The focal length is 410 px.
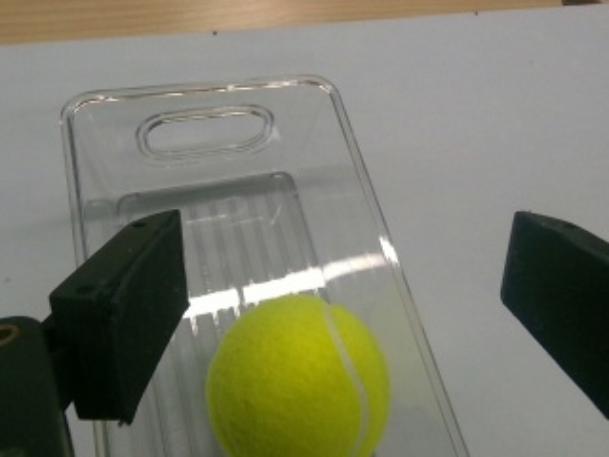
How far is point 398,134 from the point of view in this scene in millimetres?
262

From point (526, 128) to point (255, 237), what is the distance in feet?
0.669

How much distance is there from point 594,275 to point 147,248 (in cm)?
8.6

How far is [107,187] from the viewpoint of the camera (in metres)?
0.207

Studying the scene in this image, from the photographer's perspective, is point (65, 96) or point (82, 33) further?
point (82, 33)

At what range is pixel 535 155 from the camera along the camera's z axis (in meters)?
0.277

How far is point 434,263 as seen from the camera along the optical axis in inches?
9.18

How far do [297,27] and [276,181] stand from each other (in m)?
0.119

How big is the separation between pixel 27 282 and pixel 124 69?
0.436 feet

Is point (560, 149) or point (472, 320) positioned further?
point (560, 149)

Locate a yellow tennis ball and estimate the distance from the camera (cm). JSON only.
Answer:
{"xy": [299, 377], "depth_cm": 13.3}

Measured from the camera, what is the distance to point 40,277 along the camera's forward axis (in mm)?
195

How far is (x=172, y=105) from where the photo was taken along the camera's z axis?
0.511ft

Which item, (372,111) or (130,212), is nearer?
(130,212)

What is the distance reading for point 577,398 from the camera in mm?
220

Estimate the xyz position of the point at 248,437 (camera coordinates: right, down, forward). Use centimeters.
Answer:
(-1.8, 6.8, 13.5)

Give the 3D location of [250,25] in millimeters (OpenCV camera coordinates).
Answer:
(-37, -139, 283)

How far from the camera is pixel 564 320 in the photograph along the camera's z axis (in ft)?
0.279

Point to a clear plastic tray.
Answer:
(214, 143)
